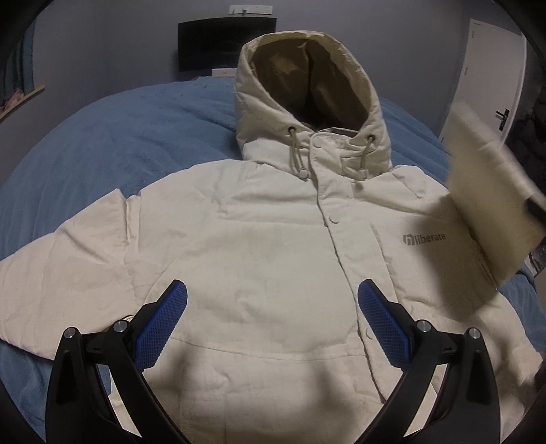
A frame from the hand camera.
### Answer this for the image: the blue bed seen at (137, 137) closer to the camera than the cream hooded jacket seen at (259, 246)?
No.

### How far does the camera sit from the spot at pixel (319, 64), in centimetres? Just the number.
30

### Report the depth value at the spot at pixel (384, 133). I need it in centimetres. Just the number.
28

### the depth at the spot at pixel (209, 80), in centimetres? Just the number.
70

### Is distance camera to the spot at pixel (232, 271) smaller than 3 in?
No.

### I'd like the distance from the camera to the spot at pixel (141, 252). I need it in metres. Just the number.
0.19

